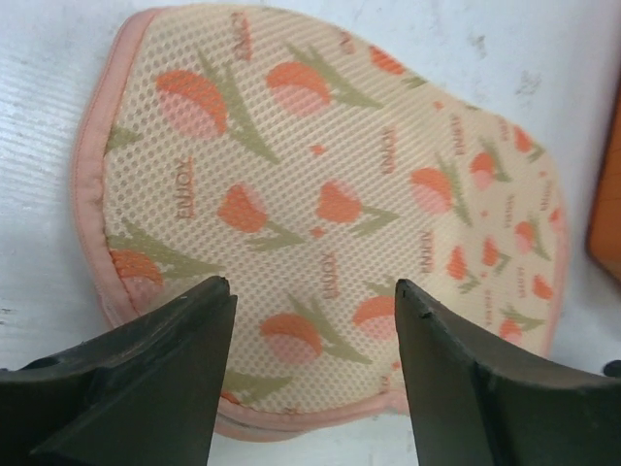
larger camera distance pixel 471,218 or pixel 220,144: Pixel 471,218
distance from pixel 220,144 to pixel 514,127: 20.0cm
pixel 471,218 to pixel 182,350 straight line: 18.8cm
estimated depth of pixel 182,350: 10.1cm
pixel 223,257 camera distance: 16.8cm
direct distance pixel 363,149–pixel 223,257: 8.0cm
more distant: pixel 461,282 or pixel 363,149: Pixel 461,282
